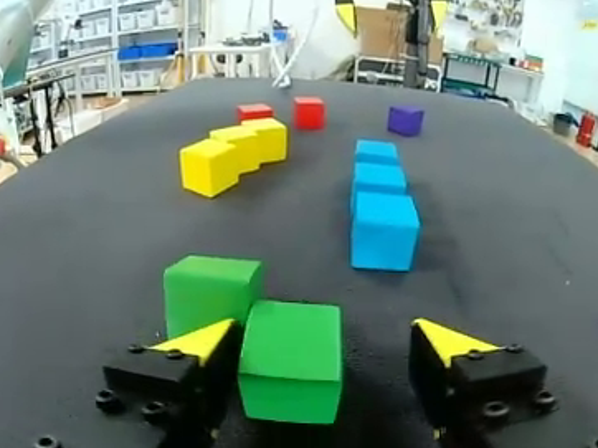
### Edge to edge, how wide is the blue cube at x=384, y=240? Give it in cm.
3.2 cm

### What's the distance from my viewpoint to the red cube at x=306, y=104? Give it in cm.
37.6 cm

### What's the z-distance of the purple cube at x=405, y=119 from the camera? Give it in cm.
38.7 cm

